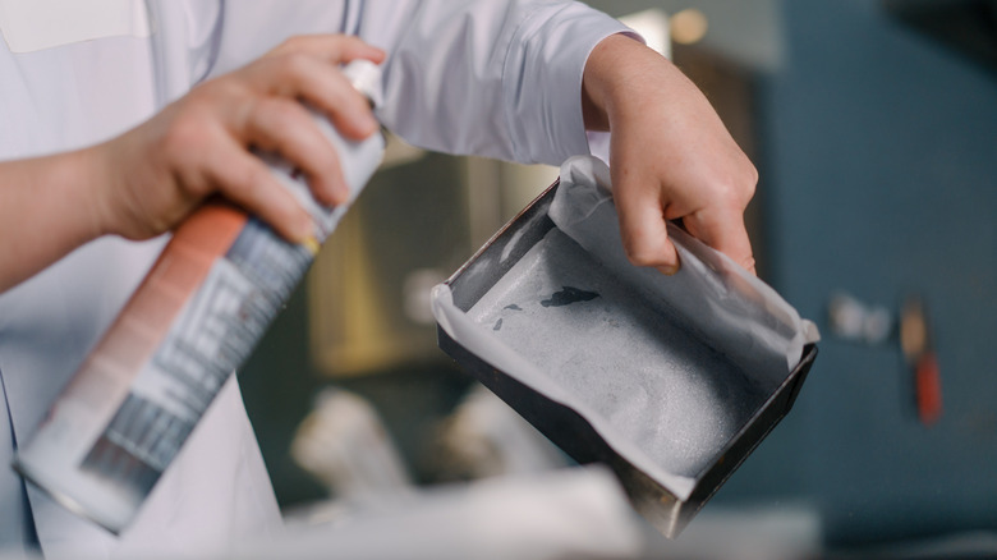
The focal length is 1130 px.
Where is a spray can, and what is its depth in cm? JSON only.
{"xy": [179, 342], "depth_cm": 47.5}
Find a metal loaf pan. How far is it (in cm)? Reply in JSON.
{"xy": [575, 422], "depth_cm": 54.5}
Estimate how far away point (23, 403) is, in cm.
63.7
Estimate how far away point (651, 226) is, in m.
0.567
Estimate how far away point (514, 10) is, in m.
0.706
